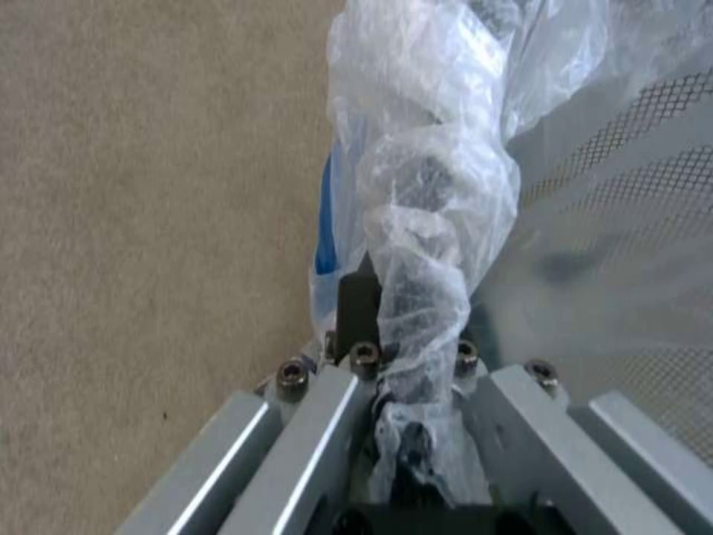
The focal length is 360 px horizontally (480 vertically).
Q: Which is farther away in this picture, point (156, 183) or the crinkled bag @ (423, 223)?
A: Point (156, 183)
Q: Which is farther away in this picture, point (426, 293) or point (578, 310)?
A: Point (578, 310)
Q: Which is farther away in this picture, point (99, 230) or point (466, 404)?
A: Point (99, 230)
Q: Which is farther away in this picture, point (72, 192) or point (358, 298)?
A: Point (72, 192)
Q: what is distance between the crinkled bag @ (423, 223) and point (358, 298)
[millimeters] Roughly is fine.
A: Roughly 29mm
